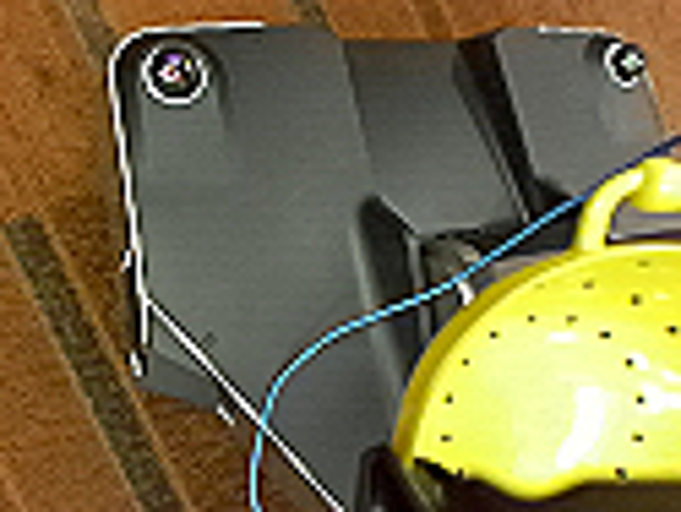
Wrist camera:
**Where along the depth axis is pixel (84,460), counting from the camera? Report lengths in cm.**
Roughly 63.0 centimeters.

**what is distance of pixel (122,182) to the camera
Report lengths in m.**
0.412 meters, roughly.

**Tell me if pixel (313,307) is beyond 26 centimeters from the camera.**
Yes.

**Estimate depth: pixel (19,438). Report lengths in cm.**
I'd say 60.7 centimeters.

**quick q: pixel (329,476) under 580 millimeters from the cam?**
Yes.

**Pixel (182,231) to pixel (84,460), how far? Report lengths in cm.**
Around 41.2 centimeters, point to point.

